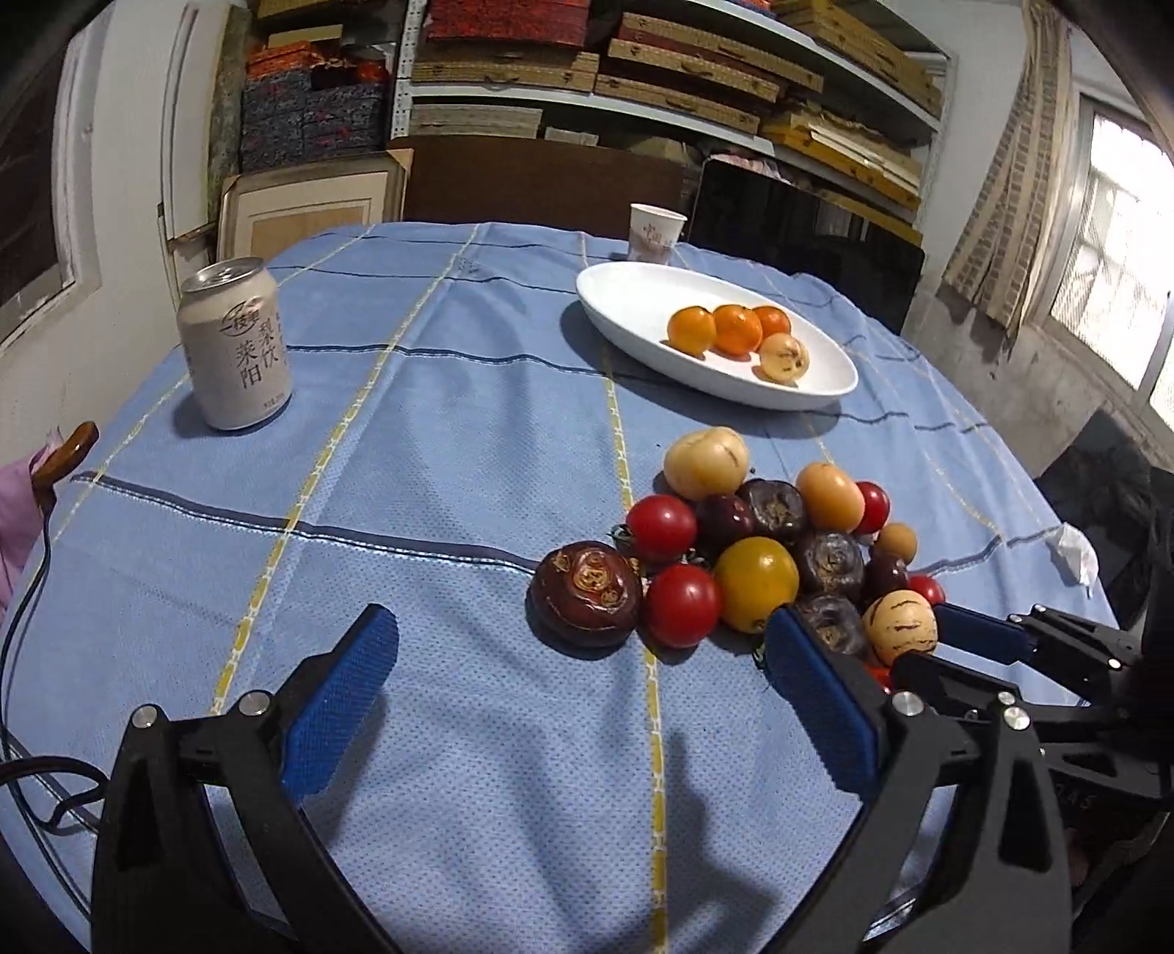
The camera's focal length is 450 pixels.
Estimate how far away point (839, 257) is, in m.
1.228
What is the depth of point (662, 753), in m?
0.131
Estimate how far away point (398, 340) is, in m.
0.300
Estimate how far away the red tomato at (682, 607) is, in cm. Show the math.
True size ≈ 3.2 cm
Opposite edges: (672, 649), (693, 565)
Apparent size = √((693 - 672)² + (649 - 565)²) = 87 px
Distance from the camera = focal length · true size / apparent size = 450 · 3.2 / 87 = 16.6 cm
